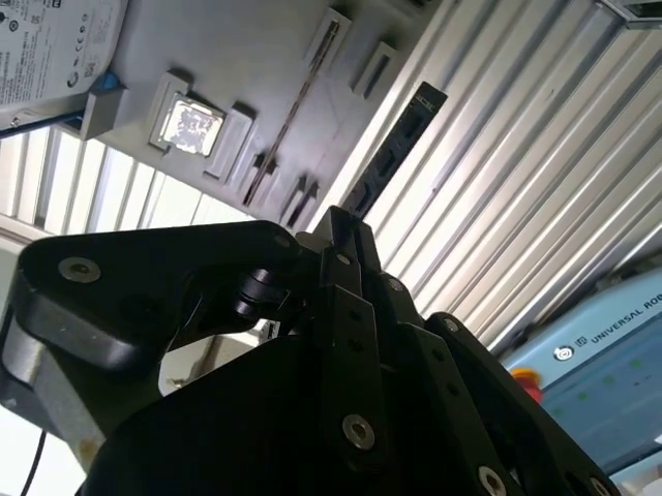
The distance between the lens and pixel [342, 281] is 4 inches.
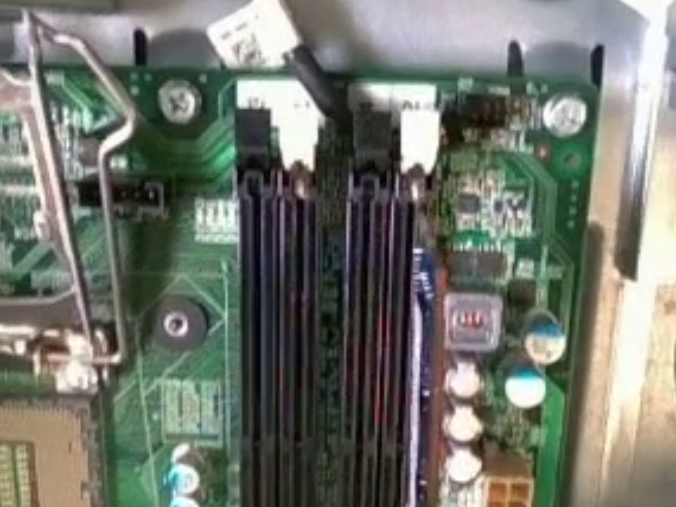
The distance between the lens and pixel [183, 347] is 7 inches.
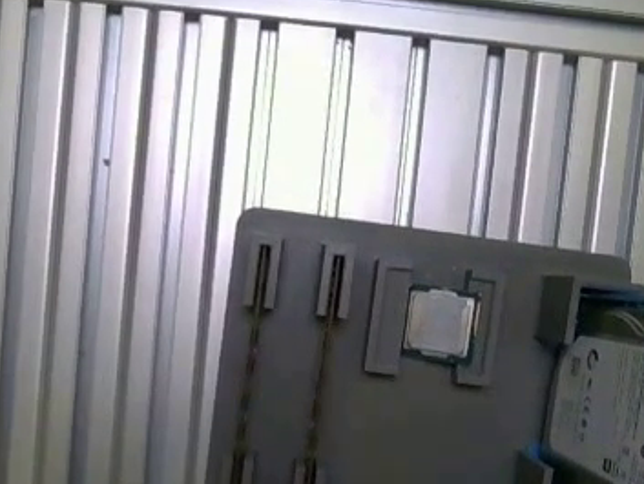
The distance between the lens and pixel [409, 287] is 15 inches.
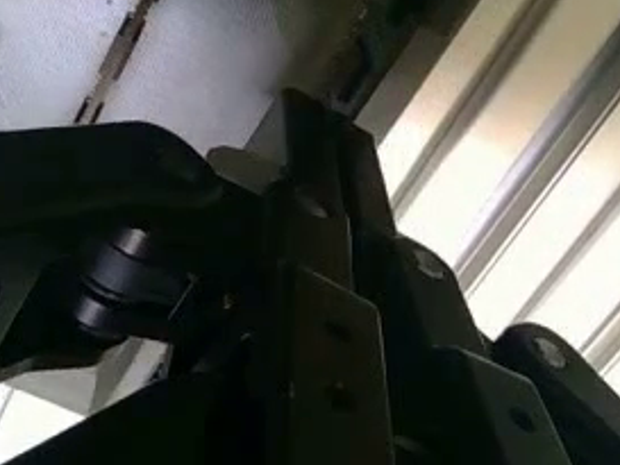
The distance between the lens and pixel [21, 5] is 6 inches.
